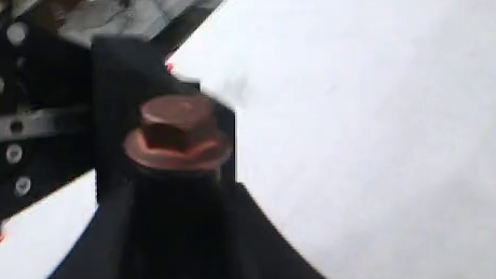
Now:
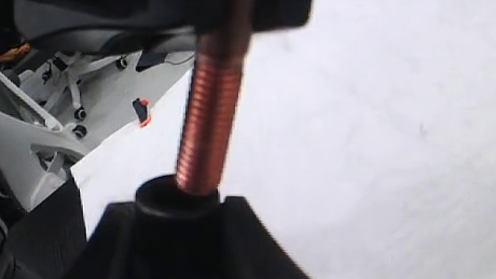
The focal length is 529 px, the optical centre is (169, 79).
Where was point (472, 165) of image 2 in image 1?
hidden
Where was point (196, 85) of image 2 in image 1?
moved
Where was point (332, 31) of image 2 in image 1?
hidden
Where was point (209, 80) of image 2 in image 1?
moved
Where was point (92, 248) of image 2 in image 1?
on the gripper
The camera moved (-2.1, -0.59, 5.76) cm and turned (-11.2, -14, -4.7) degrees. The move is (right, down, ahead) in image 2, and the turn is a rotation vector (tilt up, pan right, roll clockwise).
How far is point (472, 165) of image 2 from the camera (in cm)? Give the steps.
Same point in image 1: hidden, so can't triangulate
Depth ≈ 36.3 cm
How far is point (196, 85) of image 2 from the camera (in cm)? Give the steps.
Same point in image 1: it moved, so can't triangulate
Depth ≈ 9.3 cm
